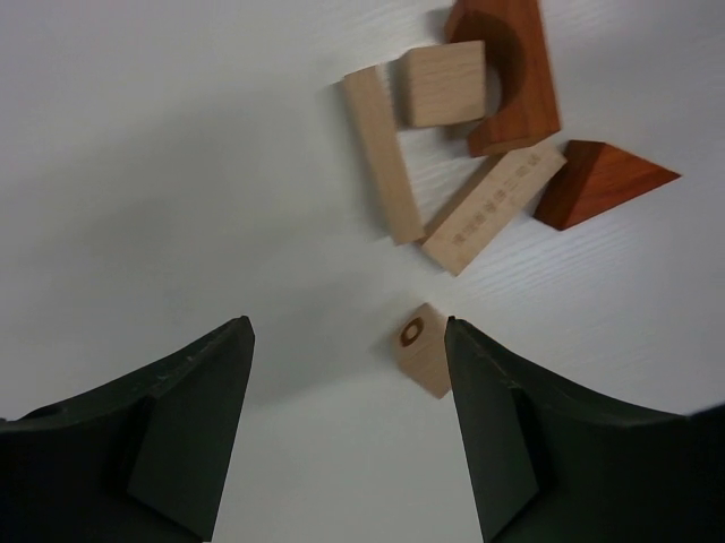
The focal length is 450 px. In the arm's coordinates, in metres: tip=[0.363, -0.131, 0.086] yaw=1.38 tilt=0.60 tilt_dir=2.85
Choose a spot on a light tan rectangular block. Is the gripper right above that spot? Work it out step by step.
Light tan rectangular block: pixel (504, 186)
Where the gripper would land: (342, 267)
Gap right in the image: about 0.076 m
Gap up in the image: about 0.040 m
Image right, in the arm's axes = (cos(yaw), sin(yaw)) = (cos(1.38), sin(1.38)) = (0.190, 0.982)
Image up, in the arm's axes = (-sin(yaw), cos(yaw)) = (-0.982, 0.190)
Move = gap right * image right + gap up * image up = 0.076 * (0.190, 0.982) + 0.040 * (-0.982, 0.190) = (-0.025, 0.082) m
Goal = tip + move = (0.363, -0.131) + (-0.025, 0.082) = (0.338, -0.049) m
Distance to move = sqrt((-0.025)^2 + 0.082^2) = 0.086 m
Lined up (within 0.02 m)? 0.086 >= 0.02, so no
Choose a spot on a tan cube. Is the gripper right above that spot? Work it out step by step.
Tan cube: pixel (444, 74)
Where the gripper would land: (342, 267)
Gap right in the image: about 0.041 m
Gap up in the image: about 0.085 m
Image right, in the arm's axes = (cos(yaw), sin(yaw)) = (cos(1.38), sin(1.38)) = (0.190, 0.982)
Image up, in the arm's axes = (-sin(yaw), cos(yaw)) = (-0.982, 0.190)
Move = gap right * image right + gap up * image up = 0.041 * (0.190, 0.982) + 0.085 * (-0.982, 0.190) = (-0.076, 0.056) m
Goal = tip + move = (0.363, -0.131) + (-0.076, 0.056) = (0.287, -0.075) m
Distance to move = sqrt((-0.076)^2 + 0.056^2) = 0.094 m
Lined up (within 0.02 m)? 0.094 >= 0.02, so no
